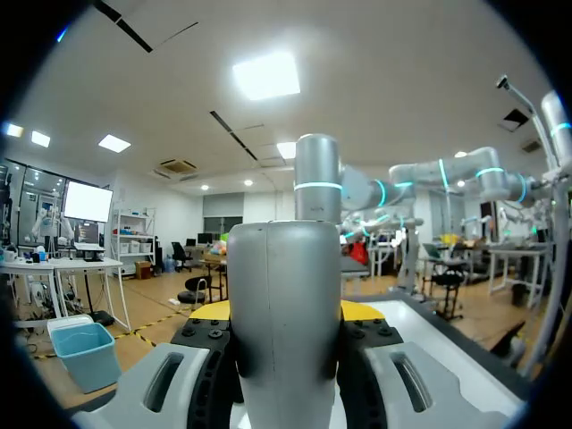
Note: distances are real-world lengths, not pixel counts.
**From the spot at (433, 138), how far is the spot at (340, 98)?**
Looks like 1.90 meters.

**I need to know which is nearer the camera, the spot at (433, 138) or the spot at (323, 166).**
The spot at (323, 166) is in front.

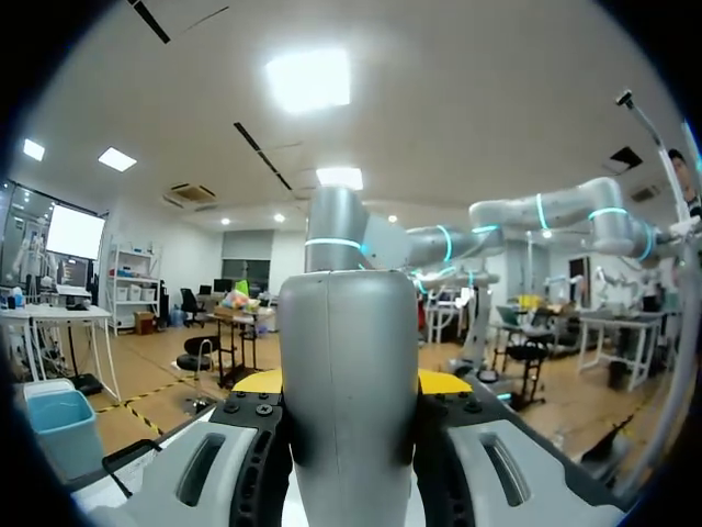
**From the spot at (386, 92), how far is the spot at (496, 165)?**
Looks like 1.72 meters.

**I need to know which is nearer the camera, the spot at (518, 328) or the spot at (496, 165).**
The spot at (518, 328) is in front.

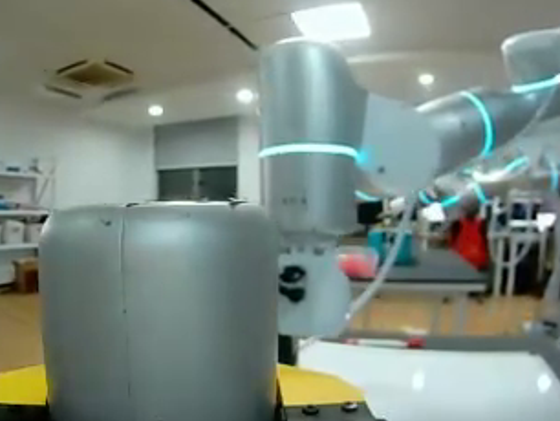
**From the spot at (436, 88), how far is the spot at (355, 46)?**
Looks like 1.54 meters.

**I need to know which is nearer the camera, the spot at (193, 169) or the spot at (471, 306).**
The spot at (471, 306) is in front.

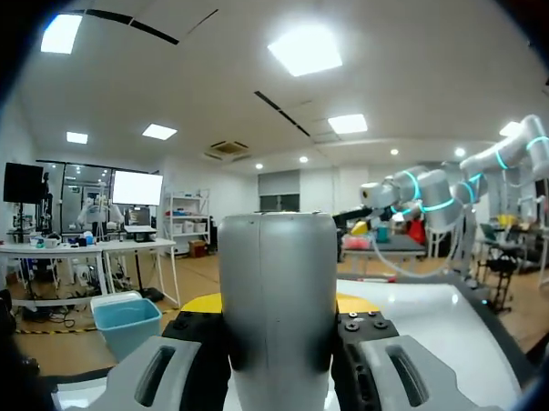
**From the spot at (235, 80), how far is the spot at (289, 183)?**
Looks like 3.88 meters.

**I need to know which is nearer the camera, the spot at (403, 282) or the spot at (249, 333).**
The spot at (249, 333) is in front.

